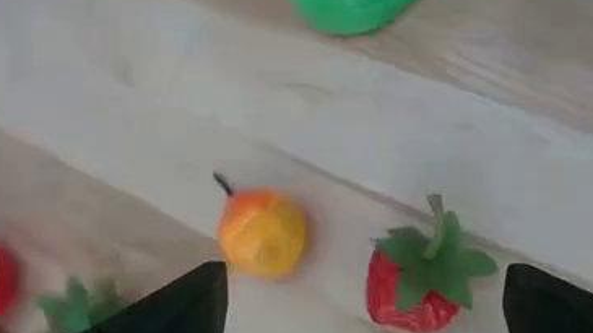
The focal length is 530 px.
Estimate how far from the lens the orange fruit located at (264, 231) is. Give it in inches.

7.0in

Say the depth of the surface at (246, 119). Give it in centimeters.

21.2cm

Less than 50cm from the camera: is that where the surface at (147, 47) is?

yes

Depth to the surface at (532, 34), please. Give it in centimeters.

17.1cm

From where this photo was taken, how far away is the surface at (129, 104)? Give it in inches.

9.3in

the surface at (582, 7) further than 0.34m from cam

no

